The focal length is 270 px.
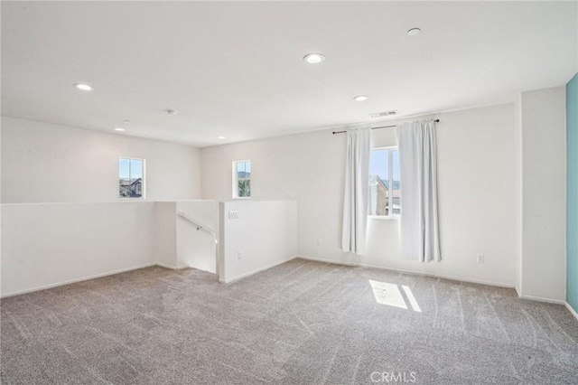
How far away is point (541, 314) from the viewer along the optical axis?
10.0 ft

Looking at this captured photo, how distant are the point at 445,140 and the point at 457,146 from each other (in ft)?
0.65

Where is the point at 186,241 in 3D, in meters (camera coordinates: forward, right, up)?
(5.13, -1.95, -0.94)

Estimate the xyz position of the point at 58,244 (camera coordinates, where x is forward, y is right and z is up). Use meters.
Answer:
(4.13, -3.53, -0.79)

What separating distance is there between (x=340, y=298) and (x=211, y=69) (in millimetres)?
3174

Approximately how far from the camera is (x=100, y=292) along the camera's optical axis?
3.80 m

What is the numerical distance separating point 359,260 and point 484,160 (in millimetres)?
2630

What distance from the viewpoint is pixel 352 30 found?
2096mm

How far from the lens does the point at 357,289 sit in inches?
155

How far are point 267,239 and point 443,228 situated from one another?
3008 mm

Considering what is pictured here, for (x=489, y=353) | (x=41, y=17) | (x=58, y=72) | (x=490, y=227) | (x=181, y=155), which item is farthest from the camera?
(x=181, y=155)

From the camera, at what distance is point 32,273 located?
3.87m

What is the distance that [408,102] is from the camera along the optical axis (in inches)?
153

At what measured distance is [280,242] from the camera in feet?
17.8

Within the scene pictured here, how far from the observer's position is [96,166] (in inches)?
221

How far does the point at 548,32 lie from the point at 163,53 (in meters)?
3.22

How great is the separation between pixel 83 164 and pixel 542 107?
764 cm

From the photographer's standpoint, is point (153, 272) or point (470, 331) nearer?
point (470, 331)

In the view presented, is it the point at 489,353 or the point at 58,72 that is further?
the point at 58,72

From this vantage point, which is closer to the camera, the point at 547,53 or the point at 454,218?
the point at 547,53

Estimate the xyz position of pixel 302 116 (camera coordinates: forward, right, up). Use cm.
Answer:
(459, 24, 130)

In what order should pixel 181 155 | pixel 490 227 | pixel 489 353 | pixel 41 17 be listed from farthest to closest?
pixel 181 155 → pixel 490 227 → pixel 489 353 → pixel 41 17

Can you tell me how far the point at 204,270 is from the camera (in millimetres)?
5105
